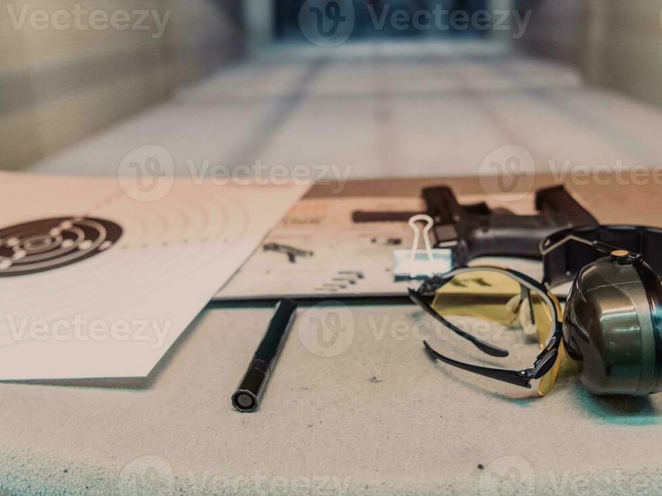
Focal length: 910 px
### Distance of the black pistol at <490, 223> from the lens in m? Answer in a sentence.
The camera is 0.776 m from the black pistol at <490, 223>.

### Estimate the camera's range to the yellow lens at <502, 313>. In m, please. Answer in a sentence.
The yellow lens at <502, 313> sits about 0.658 m away.

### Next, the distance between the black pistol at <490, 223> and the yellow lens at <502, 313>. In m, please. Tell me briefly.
Straight line: 0.133 m.

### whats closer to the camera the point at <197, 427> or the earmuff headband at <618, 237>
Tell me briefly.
Closer: the point at <197, 427>

